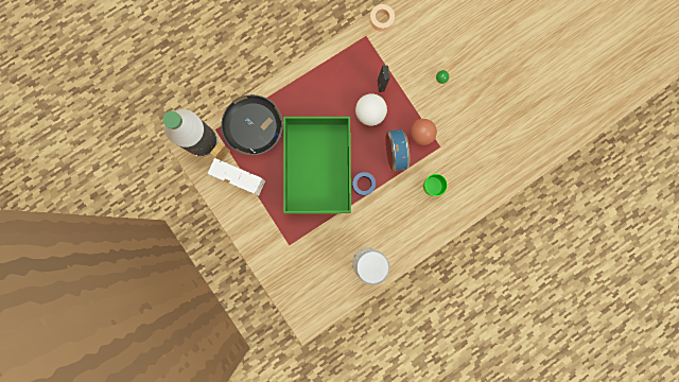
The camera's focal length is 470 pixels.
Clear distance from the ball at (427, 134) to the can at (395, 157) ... 0.7 inches
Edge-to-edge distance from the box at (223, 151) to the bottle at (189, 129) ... 0.5 inches
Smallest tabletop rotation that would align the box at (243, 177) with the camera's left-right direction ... 23°
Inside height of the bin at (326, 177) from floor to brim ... 2.2 inches
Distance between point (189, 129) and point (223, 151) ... 5.1 inches
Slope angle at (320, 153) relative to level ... 0°
